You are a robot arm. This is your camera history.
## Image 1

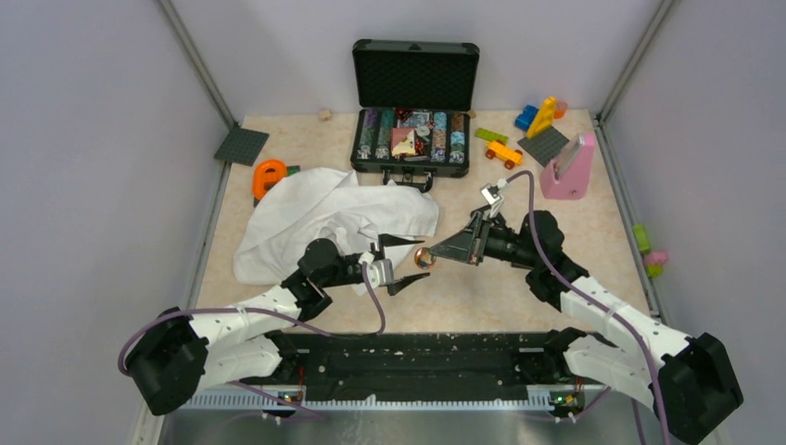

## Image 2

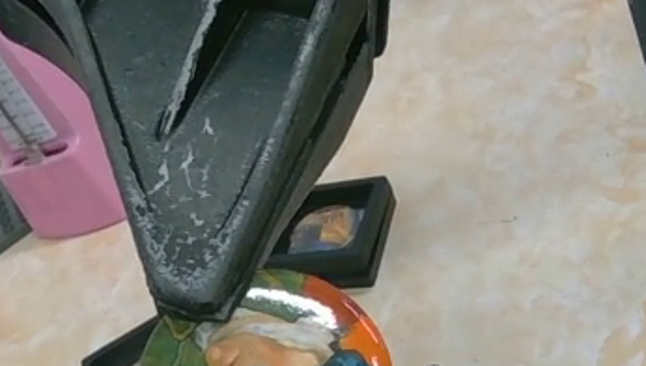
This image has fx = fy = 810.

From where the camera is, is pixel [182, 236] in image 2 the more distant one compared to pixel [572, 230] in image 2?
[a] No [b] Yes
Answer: a
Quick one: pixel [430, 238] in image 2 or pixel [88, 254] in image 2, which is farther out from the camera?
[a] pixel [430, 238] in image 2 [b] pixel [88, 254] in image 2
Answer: b
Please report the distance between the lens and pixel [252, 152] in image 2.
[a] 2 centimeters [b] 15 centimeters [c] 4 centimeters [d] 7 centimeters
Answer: b
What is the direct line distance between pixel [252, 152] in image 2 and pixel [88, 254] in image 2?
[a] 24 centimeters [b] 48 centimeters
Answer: b
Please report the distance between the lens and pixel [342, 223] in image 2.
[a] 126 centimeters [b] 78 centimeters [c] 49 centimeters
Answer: c
